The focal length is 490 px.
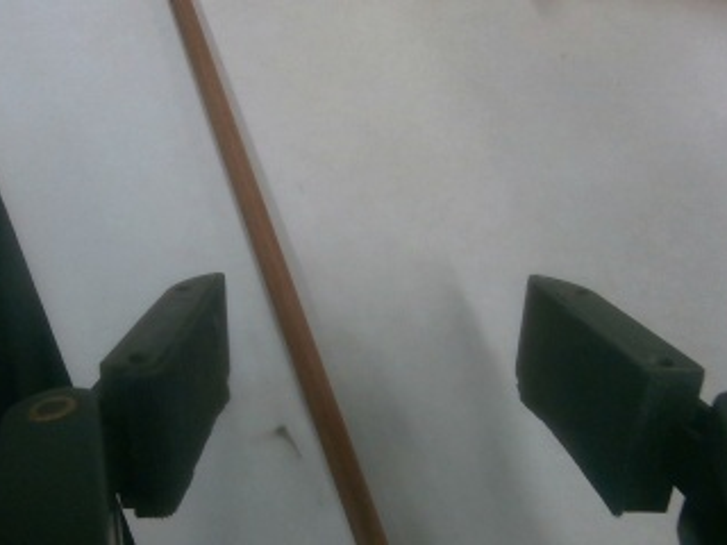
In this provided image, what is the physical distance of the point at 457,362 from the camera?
0.417 ft

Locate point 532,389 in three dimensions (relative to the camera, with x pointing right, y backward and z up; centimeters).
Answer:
(3.1, -9.5, -2.2)

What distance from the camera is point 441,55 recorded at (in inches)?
5.28

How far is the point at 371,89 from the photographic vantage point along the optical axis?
133 mm

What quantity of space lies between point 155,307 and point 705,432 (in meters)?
0.083

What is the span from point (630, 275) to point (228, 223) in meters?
0.104

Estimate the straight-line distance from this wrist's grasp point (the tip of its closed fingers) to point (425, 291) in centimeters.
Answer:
2.2

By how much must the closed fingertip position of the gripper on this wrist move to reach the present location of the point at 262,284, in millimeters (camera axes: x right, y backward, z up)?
(-27, -14, 5)

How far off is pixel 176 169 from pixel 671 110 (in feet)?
0.432

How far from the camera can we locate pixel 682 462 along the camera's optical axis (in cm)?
7.0

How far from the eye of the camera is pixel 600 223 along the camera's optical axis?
0.131 m

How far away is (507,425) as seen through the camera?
0.414ft

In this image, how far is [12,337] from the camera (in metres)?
0.162

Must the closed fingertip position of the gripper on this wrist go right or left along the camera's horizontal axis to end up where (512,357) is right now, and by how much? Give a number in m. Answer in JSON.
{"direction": "right", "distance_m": 0.037}

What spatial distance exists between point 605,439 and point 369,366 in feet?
0.200

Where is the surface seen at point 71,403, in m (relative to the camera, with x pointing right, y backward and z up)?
(-0.040, -0.064, -0.018)

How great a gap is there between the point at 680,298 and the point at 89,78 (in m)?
0.167

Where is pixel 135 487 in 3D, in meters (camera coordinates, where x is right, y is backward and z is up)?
(-0.033, -0.068, -0.031)

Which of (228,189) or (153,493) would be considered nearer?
(153,493)

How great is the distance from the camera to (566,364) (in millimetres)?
85

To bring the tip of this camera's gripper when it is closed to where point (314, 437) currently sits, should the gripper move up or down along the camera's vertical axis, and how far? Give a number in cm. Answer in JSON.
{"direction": "down", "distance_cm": 3.3}

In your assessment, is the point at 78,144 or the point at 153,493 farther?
the point at 78,144

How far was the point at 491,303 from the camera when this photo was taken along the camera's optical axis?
0.422ft
